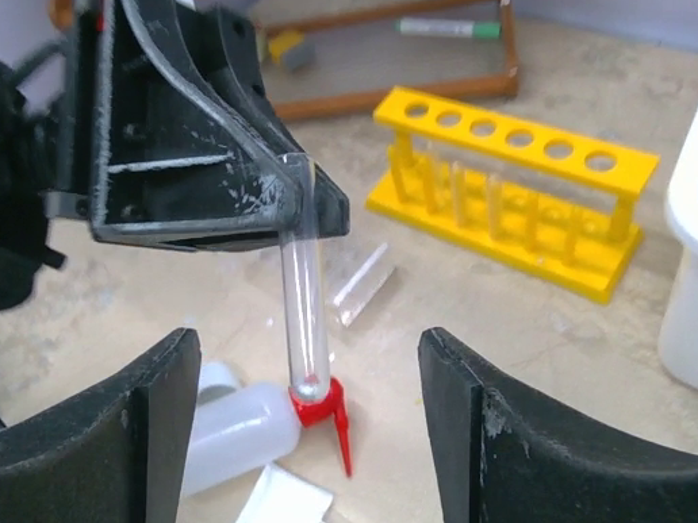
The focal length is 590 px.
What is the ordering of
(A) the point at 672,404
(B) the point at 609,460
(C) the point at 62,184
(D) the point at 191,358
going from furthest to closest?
(A) the point at 672,404, (C) the point at 62,184, (D) the point at 191,358, (B) the point at 609,460

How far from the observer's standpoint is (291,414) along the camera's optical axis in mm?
426

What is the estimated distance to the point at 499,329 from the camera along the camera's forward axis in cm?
47.7

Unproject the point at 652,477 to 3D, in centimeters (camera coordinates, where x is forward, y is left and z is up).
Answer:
(4.8, -2.4, -1.7)

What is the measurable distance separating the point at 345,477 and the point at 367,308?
0.483ft

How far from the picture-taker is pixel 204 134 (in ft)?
0.634

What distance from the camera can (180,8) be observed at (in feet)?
0.752

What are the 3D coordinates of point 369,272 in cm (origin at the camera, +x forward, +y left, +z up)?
(53.5, -1.8, -1.0)

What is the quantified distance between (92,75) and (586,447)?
0.699 ft

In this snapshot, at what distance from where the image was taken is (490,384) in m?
0.104

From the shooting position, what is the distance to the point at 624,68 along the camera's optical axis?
62.1 cm

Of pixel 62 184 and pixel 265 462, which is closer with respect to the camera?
pixel 62 184

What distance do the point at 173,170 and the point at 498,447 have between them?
0.494ft

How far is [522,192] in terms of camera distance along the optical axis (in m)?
0.519

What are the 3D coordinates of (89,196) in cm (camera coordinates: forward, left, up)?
(20.8, 9.5, 2.4)

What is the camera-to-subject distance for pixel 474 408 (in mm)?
99

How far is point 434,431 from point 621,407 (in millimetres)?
343

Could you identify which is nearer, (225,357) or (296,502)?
(296,502)

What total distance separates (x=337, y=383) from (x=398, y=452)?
2.68 inches

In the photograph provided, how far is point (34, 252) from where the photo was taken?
0.997ft

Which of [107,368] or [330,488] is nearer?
[330,488]

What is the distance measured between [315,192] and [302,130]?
51.6cm

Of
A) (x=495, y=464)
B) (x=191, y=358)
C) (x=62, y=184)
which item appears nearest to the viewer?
(x=495, y=464)
